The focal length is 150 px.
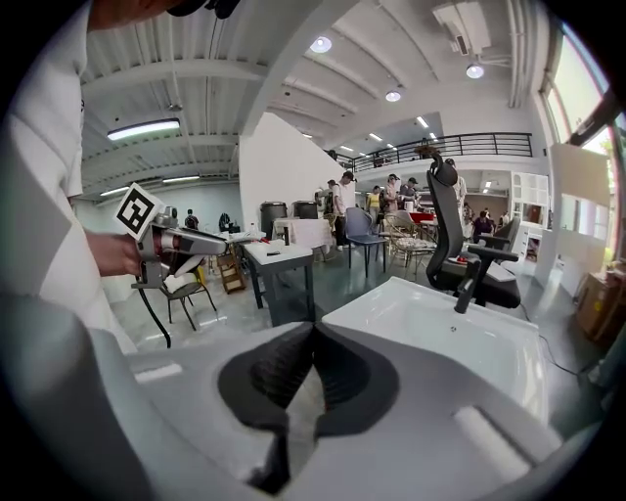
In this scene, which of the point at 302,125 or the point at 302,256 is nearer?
the point at 302,256

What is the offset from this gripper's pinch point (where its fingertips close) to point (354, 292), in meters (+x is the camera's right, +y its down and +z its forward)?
(0.402, 0.369, 1.325)

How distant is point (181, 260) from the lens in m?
0.211

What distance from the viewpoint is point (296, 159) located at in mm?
3664

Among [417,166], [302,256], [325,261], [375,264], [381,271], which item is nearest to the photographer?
[302,256]

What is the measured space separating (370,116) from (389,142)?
4.915 feet

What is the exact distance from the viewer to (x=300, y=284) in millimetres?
1395

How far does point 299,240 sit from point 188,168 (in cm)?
471.2

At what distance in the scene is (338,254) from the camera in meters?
2.650

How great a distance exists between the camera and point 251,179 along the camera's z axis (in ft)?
8.513

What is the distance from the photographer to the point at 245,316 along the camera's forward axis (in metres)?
1.541

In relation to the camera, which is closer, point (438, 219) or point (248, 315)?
point (438, 219)

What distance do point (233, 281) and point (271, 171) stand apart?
2.620 meters

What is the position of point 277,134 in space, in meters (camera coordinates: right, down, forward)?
(-0.980, -2.979, 3.164)

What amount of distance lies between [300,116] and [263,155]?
392.1 cm

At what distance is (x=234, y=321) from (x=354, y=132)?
7.654 metres

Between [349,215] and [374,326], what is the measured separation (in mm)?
1700

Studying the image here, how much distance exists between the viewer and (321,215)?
4282 millimetres

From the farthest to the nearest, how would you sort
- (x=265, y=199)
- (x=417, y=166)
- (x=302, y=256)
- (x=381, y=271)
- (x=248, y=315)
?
1. (x=417, y=166)
2. (x=265, y=199)
3. (x=381, y=271)
4. (x=248, y=315)
5. (x=302, y=256)

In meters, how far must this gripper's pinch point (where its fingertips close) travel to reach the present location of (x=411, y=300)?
0.511

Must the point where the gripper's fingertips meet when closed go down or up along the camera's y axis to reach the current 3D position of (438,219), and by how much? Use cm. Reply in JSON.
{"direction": "up", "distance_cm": 22.3}

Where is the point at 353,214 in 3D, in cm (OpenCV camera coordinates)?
(51.4, -47.8, 192.4)

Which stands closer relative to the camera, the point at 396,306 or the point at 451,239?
the point at 396,306

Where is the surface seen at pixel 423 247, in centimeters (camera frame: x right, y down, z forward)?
(87.8, -2.6, 105.0)

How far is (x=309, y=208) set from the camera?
3.657 meters

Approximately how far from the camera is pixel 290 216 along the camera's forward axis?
148.94 inches

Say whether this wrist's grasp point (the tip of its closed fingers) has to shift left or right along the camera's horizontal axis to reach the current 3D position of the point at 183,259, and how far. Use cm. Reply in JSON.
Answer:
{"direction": "left", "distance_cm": 23.0}
